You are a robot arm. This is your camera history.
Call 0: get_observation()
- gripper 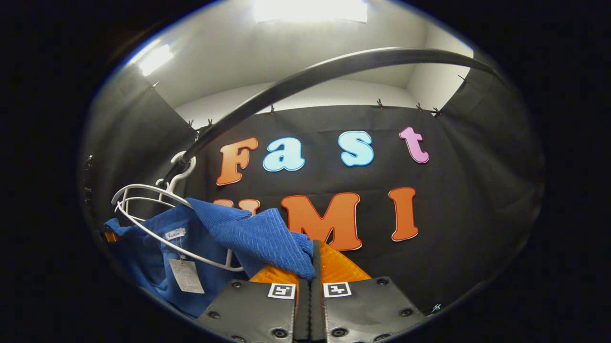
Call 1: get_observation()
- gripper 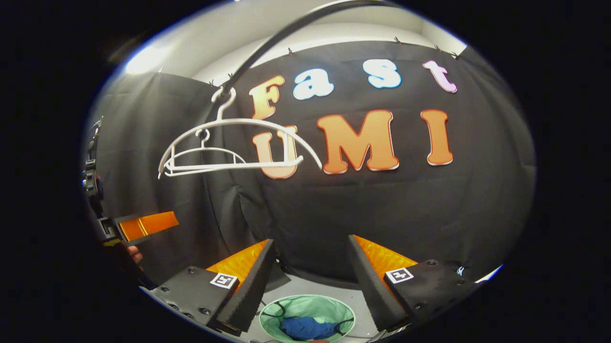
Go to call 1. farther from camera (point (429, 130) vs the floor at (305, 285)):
floor at (305, 285)
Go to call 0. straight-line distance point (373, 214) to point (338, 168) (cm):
37.2
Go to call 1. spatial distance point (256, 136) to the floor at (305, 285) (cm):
139.9
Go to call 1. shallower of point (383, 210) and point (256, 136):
point (383, 210)
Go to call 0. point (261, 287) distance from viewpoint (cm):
6.2
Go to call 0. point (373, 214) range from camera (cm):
75.1
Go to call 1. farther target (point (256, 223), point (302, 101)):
point (256, 223)
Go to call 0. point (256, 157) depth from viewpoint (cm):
103.2
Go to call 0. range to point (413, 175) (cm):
82.0
